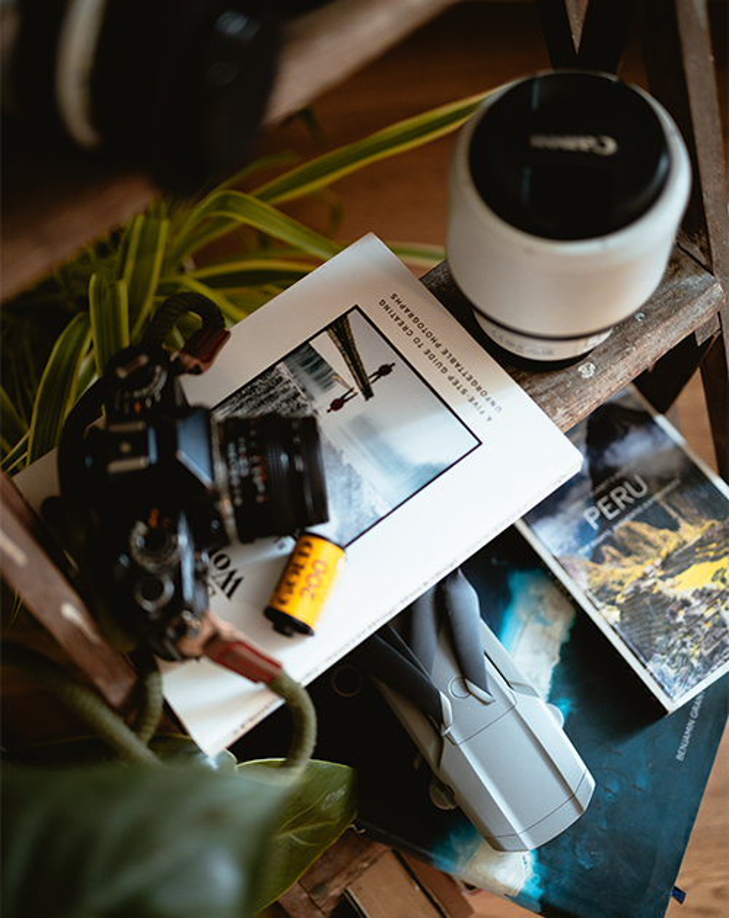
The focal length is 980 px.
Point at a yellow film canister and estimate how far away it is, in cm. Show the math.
Pixel: (305, 585)
Edge pixels: (282, 633), (327, 539)
Span in pixels = √((327 − 282)² + (633 − 539)²) = 104 px
Real span ≈ 4.6 cm
Distance from the camera = focal length × real span ÷ span in pixels = 980 × 4.6 ÷ 104 = 43.3 cm
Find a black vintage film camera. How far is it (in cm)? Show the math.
Pixel: (175, 490)
Edge pixels: (117, 618), (210, 411)
Span in pixels = √((210 − 117)² + (618 − 411)²) = 227 px
Real span ≈ 9.6 cm
Distance from the camera = focal length × real span ÷ span in pixels = 980 × 9.6 ÷ 227 = 41.4 cm
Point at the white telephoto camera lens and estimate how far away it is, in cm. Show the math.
Pixel: (563, 210)
Edge pixels: (525, 359), (601, 73)
Span in pixels = √((601 − 525)² + (359 − 73)²) = 296 px
Real span ≈ 11.8 cm
Distance from the camera = focal length × real span ÷ span in pixels = 980 × 11.8 ÷ 296 = 39.1 cm
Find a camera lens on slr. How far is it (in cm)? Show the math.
Pixel: (273, 474)
Edge pixels: (261, 416), (286, 534)
Span in pixels = √((286 − 261)² + (534 − 416)²) = 121 px
Real span ≈ 5.2 cm
Distance from the camera = focal length × real span ÷ span in pixels = 980 × 5.2 ÷ 121 = 42.1 cm
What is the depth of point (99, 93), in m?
0.323
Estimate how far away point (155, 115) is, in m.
0.322
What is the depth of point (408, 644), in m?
0.563
